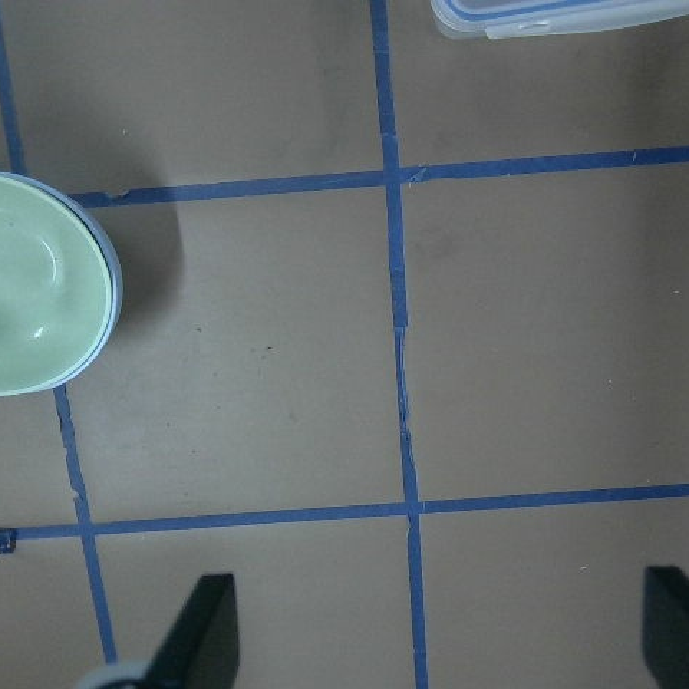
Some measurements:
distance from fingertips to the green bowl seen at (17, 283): 0.39m.
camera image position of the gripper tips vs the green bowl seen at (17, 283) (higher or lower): Lower.
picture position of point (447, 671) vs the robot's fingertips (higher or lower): Lower.
